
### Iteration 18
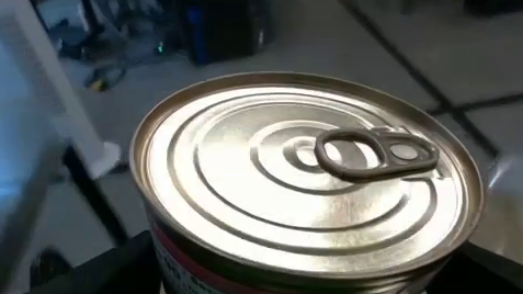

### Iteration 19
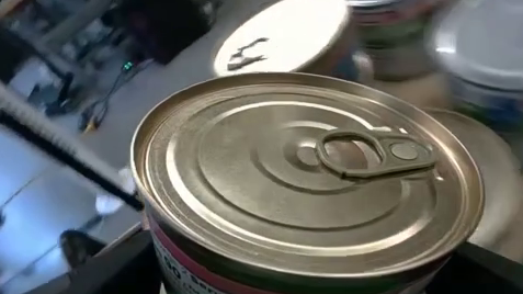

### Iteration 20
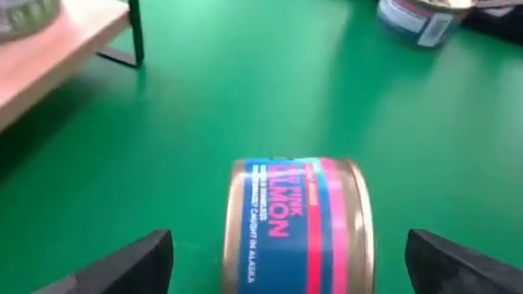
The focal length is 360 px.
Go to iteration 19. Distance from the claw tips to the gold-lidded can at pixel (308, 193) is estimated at 3.3 cm.
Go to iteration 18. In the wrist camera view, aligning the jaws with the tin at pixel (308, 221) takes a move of 0.0 cm to the right and 2.2 cm up.
